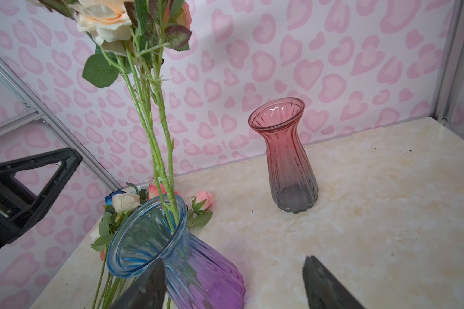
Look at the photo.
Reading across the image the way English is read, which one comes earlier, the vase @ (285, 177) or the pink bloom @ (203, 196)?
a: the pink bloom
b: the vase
a
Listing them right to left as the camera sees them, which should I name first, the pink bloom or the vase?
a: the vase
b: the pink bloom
a
